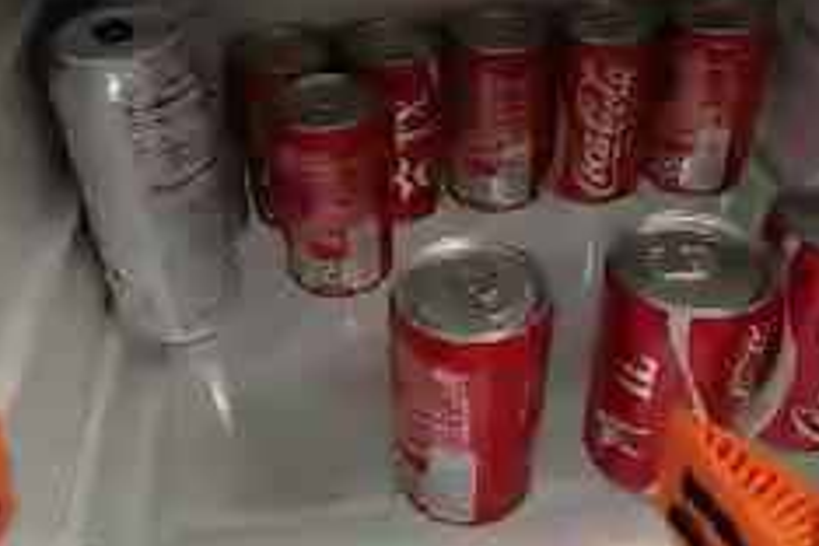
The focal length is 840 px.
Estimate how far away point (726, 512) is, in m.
0.151
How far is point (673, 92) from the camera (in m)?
0.454
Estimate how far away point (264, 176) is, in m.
0.431
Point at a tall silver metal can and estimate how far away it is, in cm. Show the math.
Location: (159, 183)
Edges: (109, 7), (204, 333)
Size in pixels = sqrt((204 - 109)^2 + (333 - 7)^2) = 340 px
Actual size ≈ 15.9 cm
Depth = focal length * actual size / size in pixels = 840 * 15.9 / 340 = 39.3 cm
